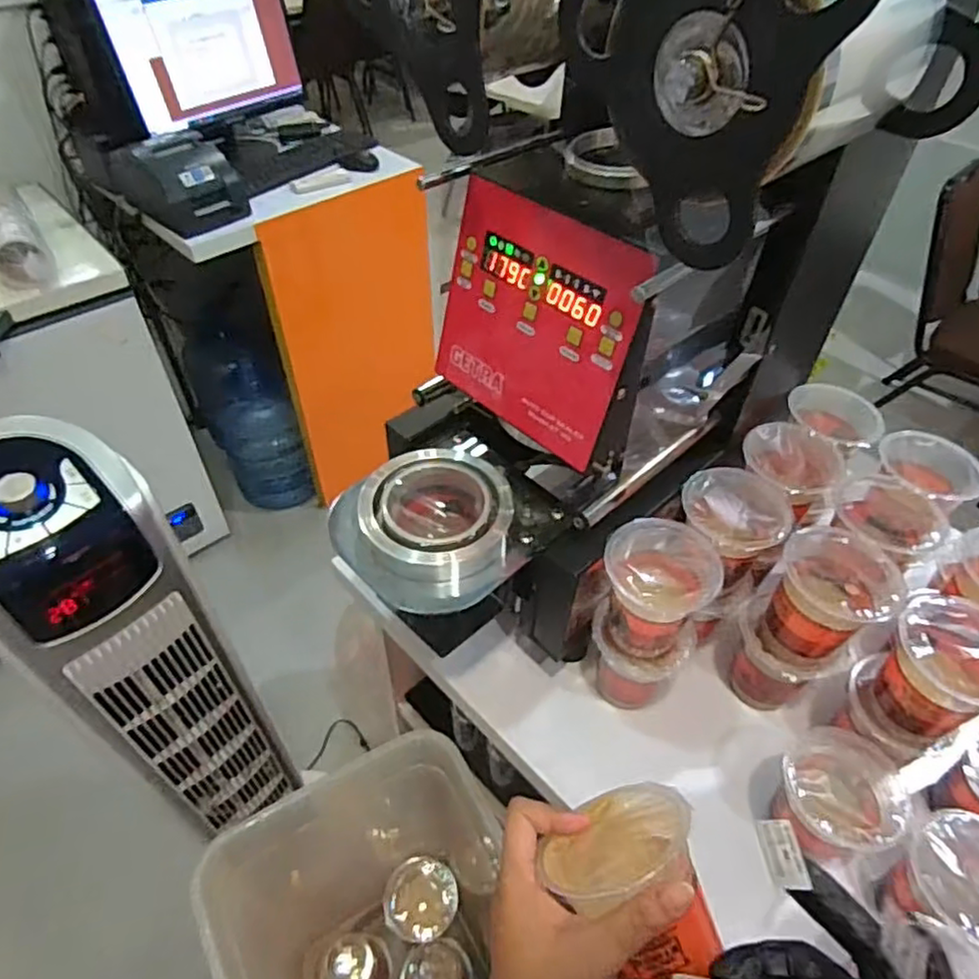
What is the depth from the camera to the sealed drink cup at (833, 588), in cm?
55.9
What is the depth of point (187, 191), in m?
1.32
